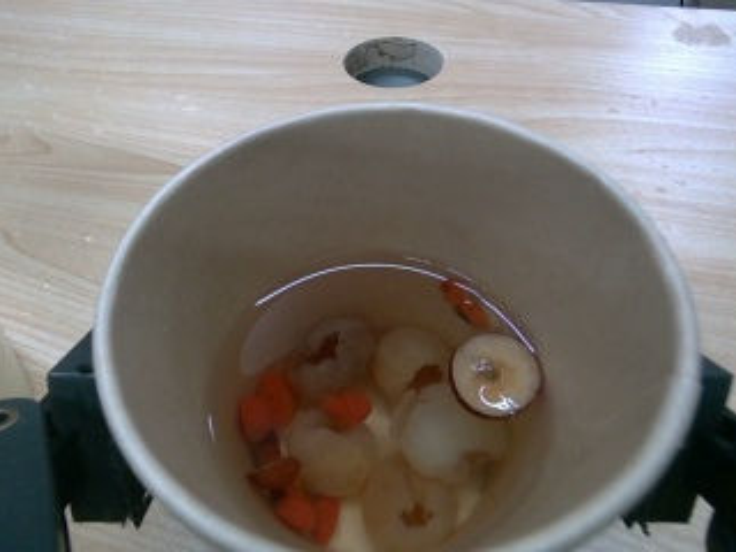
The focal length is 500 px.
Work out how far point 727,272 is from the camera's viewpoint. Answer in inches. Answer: About 6.8 in.
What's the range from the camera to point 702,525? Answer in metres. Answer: About 0.104 m.
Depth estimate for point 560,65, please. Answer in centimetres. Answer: About 25.4 cm.
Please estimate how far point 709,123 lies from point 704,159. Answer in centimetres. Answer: About 2.7 cm.
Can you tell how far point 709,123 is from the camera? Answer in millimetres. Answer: About 225 mm.
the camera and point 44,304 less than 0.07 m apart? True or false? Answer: False.
